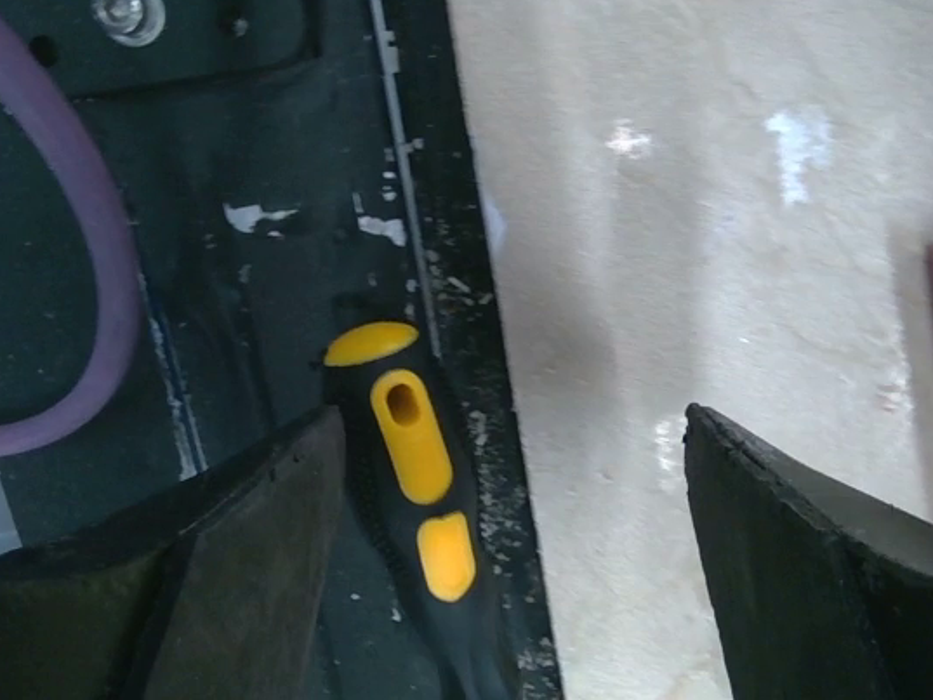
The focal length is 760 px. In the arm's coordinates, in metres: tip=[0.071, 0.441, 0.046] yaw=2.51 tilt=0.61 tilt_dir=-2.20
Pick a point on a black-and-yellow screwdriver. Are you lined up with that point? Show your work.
Black-and-yellow screwdriver: pixel (414, 483)
Going straight down, the gripper lands at: (515, 381)
Gap right in the picture: about -0.021 m
Gap up in the picture: about -0.017 m
Picture right, in the arm's axes = (cos(yaw), sin(yaw)) = (cos(2.51), sin(2.51)) = (-0.807, 0.590)
Picture up, in the arm's axes = (-sin(yaw), cos(yaw)) = (-0.590, -0.807)
Move = gap right * picture right + gap up * picture up = -0.021 * (-0.807, 0.590) + (-0.017) * (-0.590, -0.807) = (0.027, 0.001) m
Target = tip + move = (0.071, 0.441) + (0.027, 0.001) = (0.098, 0.442) m
Length of the move = sqrt(0.027^2 + 0.001^2) = 0.027 m
Lined up (within 0.02 m)? 0.027 >= 0.02, so no
